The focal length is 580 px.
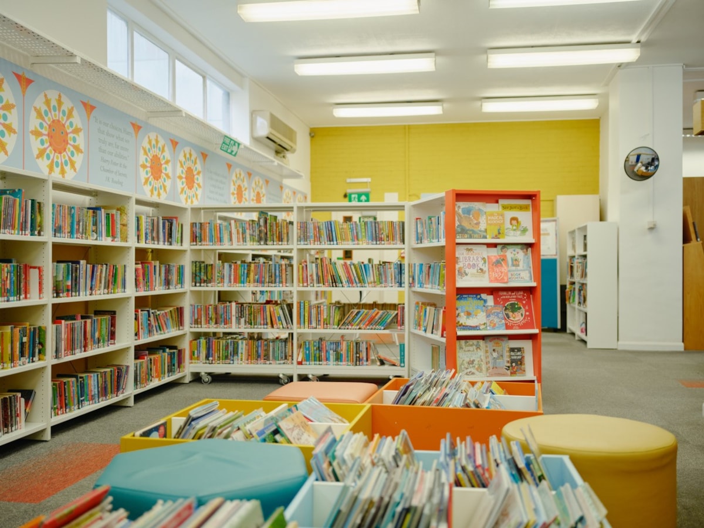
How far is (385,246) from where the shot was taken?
18.7 ft

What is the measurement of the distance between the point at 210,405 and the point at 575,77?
25.9 feet

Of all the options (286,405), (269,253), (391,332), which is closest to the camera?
(286,405)

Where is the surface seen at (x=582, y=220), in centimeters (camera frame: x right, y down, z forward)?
(406, -77, 1020)

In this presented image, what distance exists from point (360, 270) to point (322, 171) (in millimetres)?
6136

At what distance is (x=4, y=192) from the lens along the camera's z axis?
372cm

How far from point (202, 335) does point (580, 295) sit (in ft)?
18.9

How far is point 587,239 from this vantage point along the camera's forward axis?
27.0 ft

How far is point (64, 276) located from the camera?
417 centimetres

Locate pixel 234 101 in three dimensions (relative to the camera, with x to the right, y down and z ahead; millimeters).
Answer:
(-1708, -2375, 8445)

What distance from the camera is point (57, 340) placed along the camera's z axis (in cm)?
407

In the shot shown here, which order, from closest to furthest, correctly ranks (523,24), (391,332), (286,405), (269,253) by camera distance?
(286,405), (391,332), (523,24), (269,253)

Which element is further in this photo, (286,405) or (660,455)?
(286,405)

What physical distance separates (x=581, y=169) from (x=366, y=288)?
22.2 feet

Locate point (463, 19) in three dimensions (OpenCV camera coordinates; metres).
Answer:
(1.26, -2.77, 6.54)

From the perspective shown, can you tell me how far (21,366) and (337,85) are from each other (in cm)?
651

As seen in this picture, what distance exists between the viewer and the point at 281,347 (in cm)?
585

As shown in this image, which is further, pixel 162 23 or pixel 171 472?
pixel 162 23

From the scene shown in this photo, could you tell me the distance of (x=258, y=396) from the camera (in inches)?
208

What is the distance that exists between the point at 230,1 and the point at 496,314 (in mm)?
4206

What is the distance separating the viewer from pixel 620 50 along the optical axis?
7.10m

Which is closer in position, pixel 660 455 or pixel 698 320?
pixel 660 455

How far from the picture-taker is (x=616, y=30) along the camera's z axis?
22.4 ft
